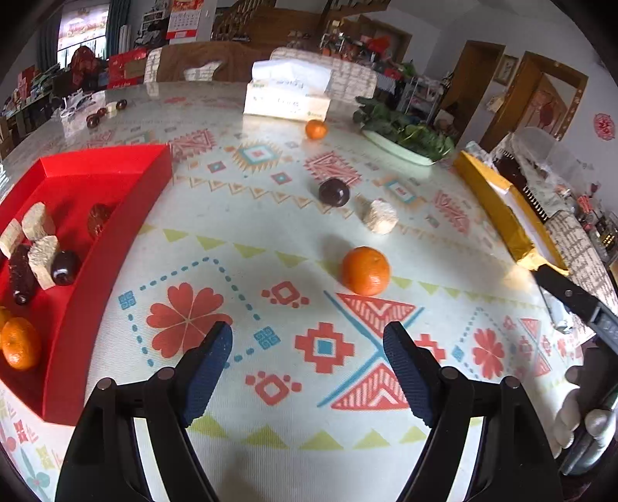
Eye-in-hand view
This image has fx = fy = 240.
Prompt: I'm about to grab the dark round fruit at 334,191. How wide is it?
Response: ~3.0cm.

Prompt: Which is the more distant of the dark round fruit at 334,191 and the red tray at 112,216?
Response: The dark round fruit.

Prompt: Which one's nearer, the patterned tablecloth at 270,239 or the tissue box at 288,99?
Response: The patterned tablecloth.

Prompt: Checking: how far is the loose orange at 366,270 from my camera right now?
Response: ~15.0cm.

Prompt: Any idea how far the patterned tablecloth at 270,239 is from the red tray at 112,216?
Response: ~11.9cm.

